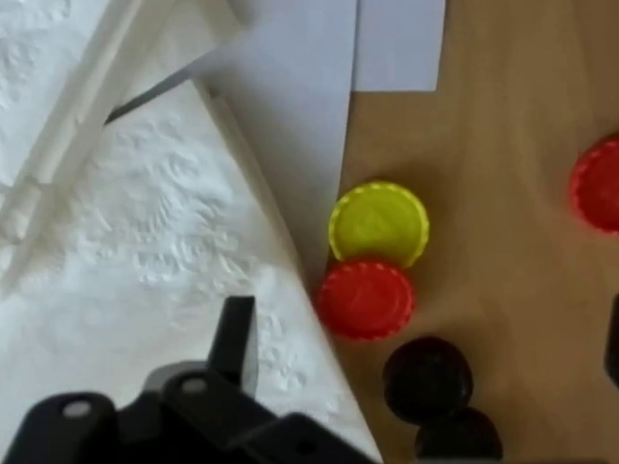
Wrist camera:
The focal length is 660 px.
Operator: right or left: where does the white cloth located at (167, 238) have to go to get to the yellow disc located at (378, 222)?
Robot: right
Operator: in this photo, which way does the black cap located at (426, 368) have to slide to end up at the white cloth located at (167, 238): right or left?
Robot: left
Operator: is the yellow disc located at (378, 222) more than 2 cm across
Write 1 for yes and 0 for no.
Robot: 1
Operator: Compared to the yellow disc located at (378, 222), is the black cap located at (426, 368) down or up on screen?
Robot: down
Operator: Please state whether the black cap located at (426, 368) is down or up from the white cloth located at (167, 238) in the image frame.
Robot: down
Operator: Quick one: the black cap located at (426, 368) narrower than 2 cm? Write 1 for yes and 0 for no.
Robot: 0
